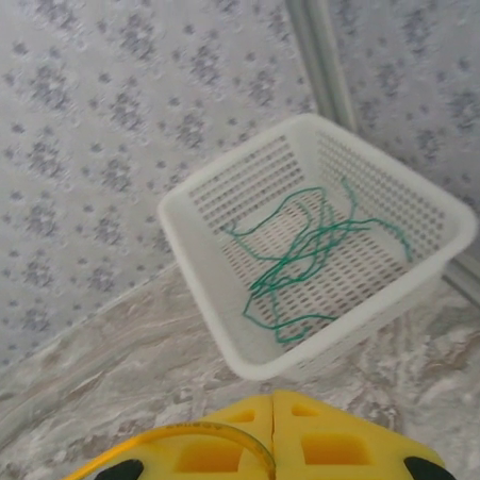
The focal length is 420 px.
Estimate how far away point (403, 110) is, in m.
0.482
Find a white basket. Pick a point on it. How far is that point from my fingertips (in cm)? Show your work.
Where the fingertips would meet: at (272, 413), depth: about 9.3 cm
White basket: at (366, 286), depth: about 48.8 cm
Ahead = object depth - fingertip depth = 48.8 - 9.3 = 39.5 cm
Right of the fingertips: about 11.5 cm
Down from the fingertips: about 0.1 cm
Straight-line distance = sqrt(ahead^2 + right^2 + down^2) = sqrt(39.5^2 + 11.5^2 + 0.1^2) = 41.1 cm
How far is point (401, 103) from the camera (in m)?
0.478
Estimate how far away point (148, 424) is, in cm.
48.0
